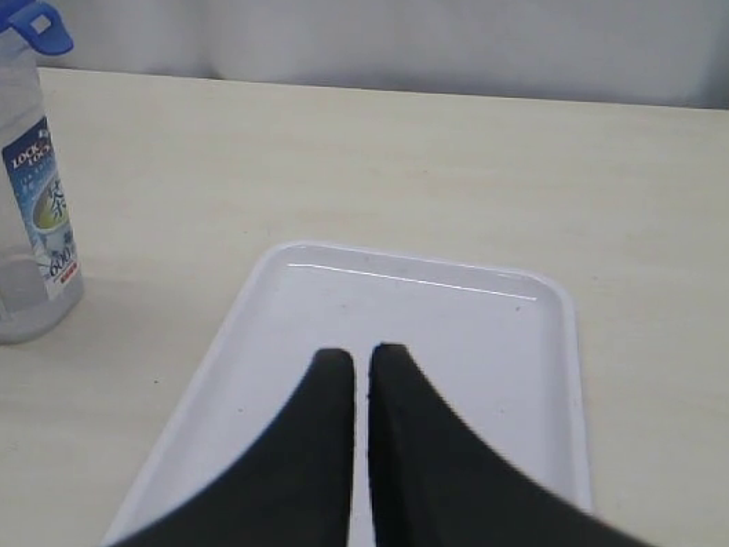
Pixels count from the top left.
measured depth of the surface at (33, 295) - 0.38 m
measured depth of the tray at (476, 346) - 0.41 m
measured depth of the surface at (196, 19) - 0.70 m
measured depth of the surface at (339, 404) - 0.09 m
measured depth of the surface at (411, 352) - 0.40 m
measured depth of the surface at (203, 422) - 0.36 m
